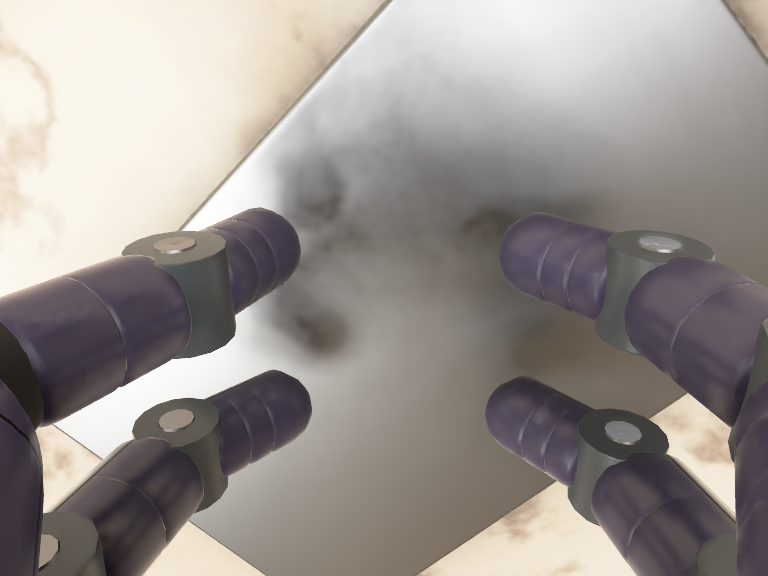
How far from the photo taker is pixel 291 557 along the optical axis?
216mm

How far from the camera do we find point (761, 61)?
14.4 centimetres

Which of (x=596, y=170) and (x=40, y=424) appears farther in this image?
(x=596, y=170)

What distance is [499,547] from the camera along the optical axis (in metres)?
0.226

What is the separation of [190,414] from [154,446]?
0.042ft

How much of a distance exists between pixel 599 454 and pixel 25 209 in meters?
0.170

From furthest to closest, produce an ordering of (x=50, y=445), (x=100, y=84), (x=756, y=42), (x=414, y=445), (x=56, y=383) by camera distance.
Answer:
1. (x=50, y=445)
2. (x=414, y=445)
3. (x=100, y=84)
4. (x=756, y=42)
5. (x=56, y=383)

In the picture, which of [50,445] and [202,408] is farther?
[50,445]

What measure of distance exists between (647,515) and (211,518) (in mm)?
148

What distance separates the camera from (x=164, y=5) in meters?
0.156

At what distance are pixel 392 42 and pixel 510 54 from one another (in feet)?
0.093

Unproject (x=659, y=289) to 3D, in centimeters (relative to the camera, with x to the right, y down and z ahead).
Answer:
(4.8, 0.0, 10.6)

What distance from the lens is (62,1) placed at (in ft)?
0.513

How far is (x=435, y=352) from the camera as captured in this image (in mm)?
180

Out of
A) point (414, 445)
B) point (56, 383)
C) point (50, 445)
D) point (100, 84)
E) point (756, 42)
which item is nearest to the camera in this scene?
point (56, 383)

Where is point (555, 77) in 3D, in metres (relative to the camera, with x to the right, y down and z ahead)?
(0.041, -0.051, 0.148)

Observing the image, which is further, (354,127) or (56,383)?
(354,127)

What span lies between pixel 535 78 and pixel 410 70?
30 millimetres

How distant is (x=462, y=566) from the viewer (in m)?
0.231

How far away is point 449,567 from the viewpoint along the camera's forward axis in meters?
0.232

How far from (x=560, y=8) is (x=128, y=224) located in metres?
0.131

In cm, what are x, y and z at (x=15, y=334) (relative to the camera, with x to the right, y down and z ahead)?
(-5.3, 0.7, 8.8)

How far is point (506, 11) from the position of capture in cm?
14.2
